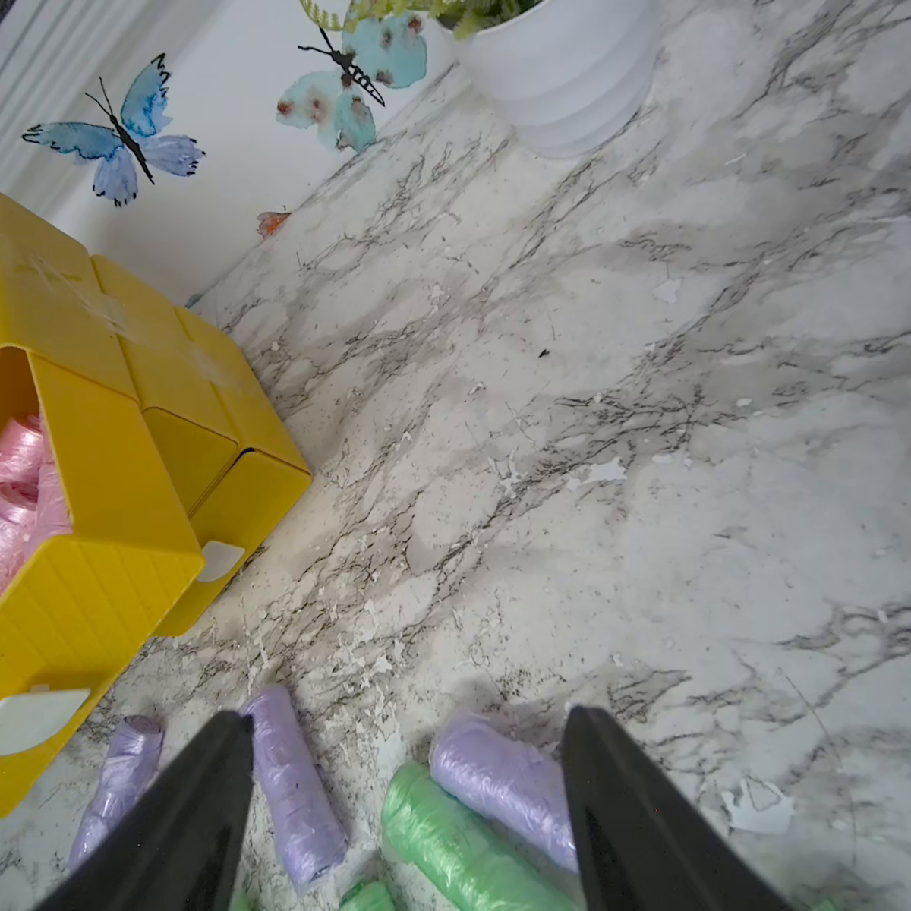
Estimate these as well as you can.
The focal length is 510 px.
- how far the purple roll seen at (493, 773) from gripper fingers
Spell it out.
- nineteen centimetres
- Nearer to the end effector: the pink roll seen at (7, 514) or the green roll seen at (433, 830)?
- the green roll
